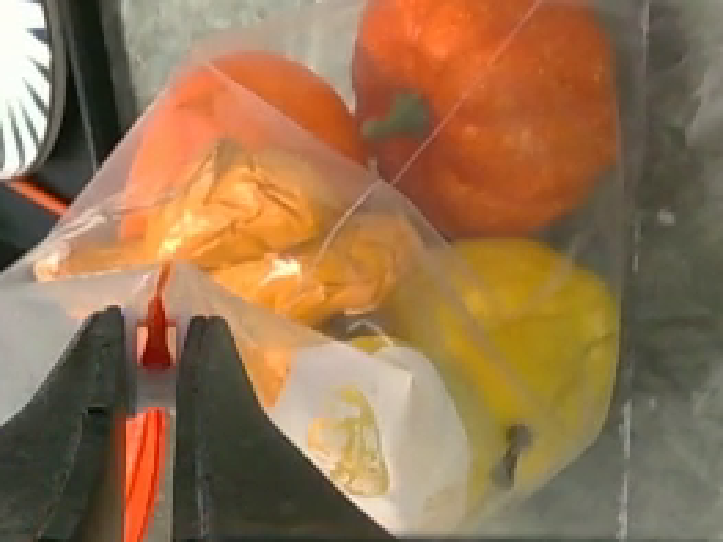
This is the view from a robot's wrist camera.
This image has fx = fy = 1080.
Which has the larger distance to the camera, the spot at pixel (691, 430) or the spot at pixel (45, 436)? Of the spot at pixel (691, 430) and the spot at pixel (45, 436), the camera is farther from the spot at pixel (691, 430).
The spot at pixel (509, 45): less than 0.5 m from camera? yep
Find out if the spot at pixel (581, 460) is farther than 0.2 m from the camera yep
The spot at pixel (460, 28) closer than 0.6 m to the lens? yep
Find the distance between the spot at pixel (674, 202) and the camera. The estimated depth of the spot at pixel (674, 202) from the camera is 0.317 m.
